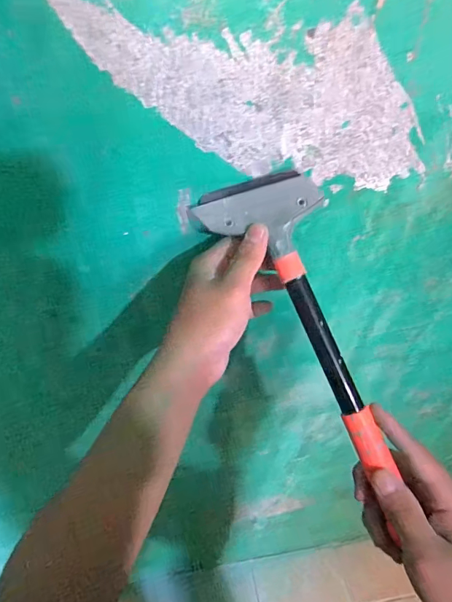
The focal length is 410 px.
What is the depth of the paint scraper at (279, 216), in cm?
33.8
